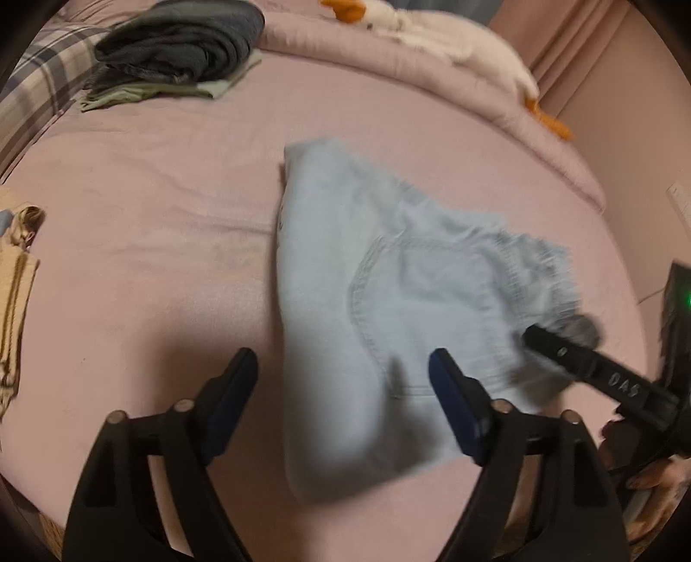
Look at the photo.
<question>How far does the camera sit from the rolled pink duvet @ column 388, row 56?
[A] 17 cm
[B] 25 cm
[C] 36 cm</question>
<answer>C</answer>
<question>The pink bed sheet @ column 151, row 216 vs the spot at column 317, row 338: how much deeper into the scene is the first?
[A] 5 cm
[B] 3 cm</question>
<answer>B</answer>
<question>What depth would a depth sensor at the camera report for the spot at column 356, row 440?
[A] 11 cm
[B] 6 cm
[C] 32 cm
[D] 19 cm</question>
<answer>A</answer>
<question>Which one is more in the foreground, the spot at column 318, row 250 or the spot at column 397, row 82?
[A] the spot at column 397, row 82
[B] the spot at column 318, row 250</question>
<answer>B</answer>
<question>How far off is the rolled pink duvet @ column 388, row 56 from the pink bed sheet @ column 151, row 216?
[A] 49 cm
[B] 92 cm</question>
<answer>A</answer>
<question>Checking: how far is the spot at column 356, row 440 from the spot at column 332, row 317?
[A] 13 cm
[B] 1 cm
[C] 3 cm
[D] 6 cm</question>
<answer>D</answer>
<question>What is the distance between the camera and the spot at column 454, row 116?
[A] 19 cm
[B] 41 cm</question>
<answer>B</answer>
